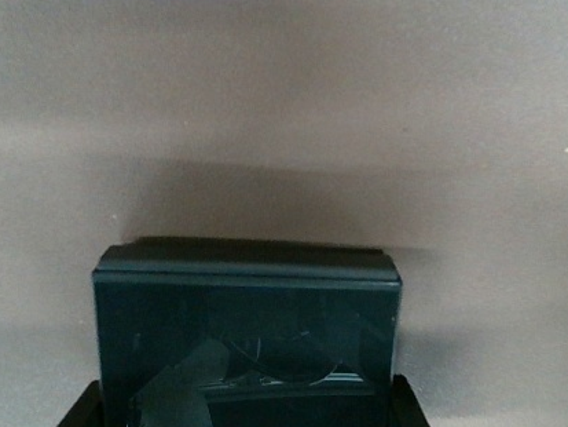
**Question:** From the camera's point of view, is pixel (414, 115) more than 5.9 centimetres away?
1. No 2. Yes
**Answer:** 2. Yes

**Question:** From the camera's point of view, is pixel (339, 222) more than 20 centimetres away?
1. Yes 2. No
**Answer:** 2. No

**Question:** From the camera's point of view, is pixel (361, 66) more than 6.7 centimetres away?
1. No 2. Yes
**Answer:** 2. Yes

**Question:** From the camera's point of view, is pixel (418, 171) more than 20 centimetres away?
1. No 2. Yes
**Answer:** 1. No

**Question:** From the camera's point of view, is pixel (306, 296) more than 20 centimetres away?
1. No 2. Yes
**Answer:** 1. No

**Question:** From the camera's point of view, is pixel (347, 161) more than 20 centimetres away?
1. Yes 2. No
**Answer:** 2. No

